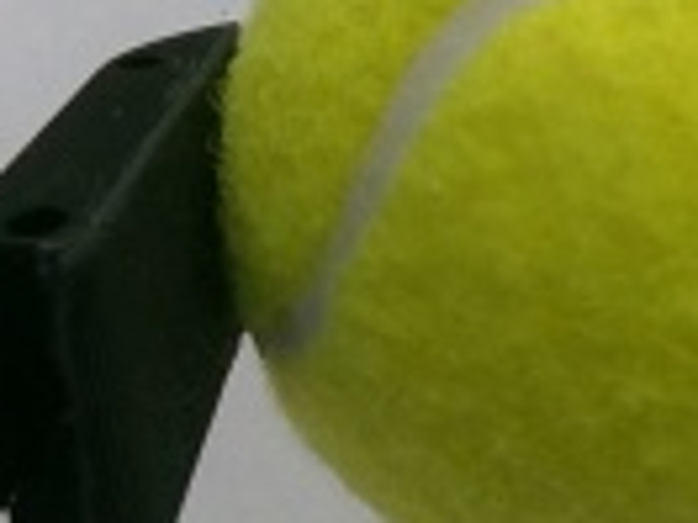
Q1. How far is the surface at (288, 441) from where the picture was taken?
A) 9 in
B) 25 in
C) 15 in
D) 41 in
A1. A)

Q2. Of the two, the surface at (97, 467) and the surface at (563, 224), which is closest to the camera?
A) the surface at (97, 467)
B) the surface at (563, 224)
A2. B)

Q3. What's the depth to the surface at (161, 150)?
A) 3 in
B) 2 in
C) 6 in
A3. A)

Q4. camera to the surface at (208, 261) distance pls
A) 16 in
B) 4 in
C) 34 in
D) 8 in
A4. B)

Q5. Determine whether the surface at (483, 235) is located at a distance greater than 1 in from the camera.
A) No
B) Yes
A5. B)

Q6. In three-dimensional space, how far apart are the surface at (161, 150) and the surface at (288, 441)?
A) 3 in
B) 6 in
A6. B)

